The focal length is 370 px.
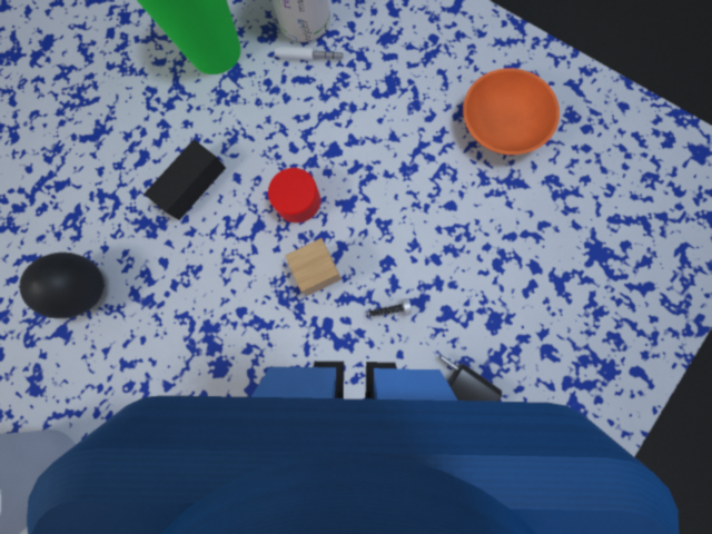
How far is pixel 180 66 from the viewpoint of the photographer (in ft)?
1.257

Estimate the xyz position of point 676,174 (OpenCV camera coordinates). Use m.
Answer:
(0.293, -0.085, 0.340)

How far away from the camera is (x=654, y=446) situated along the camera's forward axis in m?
1.028

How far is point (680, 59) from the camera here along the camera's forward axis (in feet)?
4.019

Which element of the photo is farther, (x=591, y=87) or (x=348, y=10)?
(x=348, y=10)

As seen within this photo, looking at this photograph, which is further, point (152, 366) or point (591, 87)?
point (591, 87)

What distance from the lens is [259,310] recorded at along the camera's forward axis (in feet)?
1.100

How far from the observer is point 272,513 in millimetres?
38

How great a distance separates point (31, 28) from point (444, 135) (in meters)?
0.453

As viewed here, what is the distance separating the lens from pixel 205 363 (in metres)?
0.329

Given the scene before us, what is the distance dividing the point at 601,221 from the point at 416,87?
213mm

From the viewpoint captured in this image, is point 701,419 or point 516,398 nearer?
point 516,398

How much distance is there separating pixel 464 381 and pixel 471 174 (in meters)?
0.186

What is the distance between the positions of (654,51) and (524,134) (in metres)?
1.349

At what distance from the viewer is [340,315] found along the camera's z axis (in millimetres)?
331

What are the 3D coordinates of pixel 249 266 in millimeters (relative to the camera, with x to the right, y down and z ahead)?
(-98, -1, 343)

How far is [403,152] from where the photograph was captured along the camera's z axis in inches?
13.99
